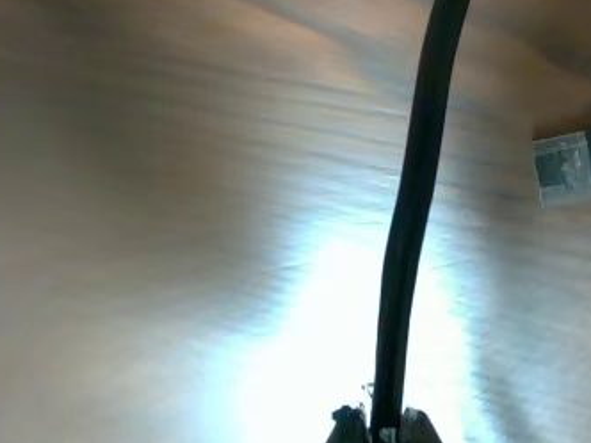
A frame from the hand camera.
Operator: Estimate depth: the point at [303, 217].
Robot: Its depth is about 15.7 cm.
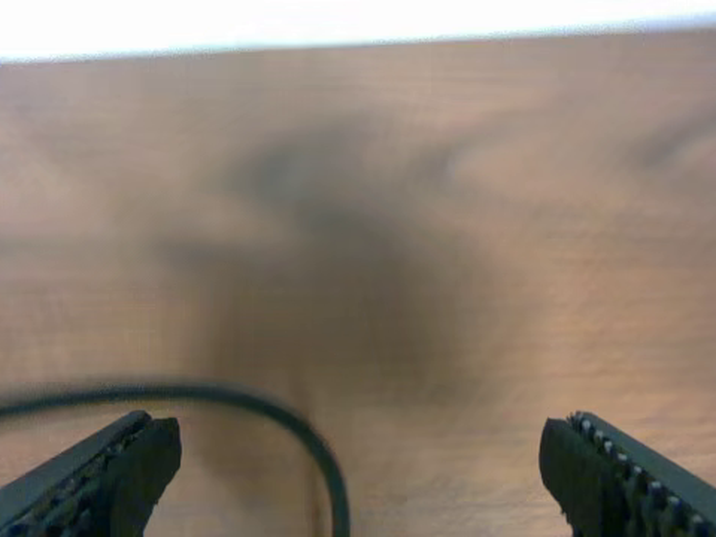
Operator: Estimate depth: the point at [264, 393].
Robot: Its depth is about 19.5 cm.
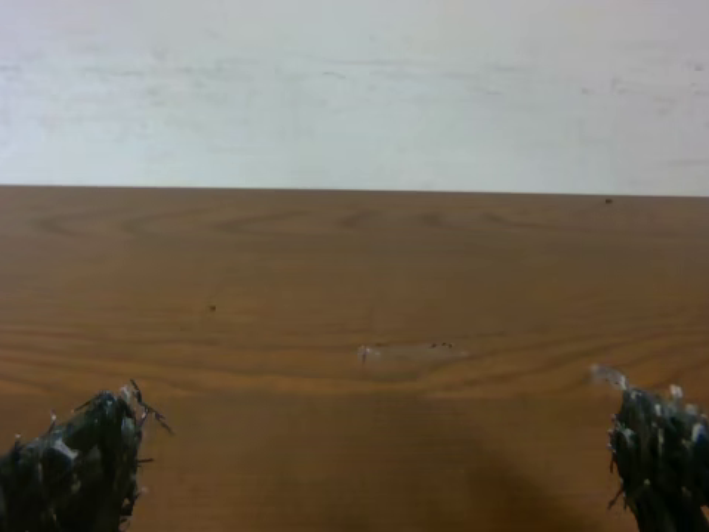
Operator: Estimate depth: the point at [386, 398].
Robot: Its depth is about 32.1 cm.
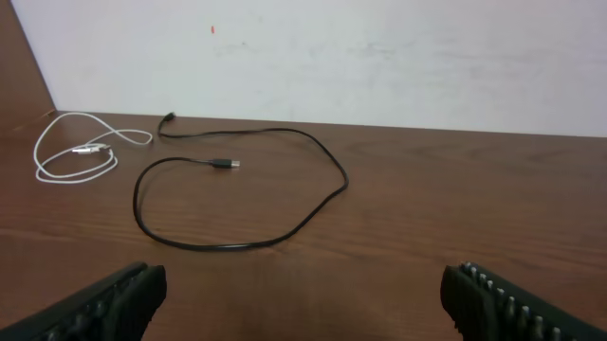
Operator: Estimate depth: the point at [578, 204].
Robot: Its depth is about 41.3 cm.
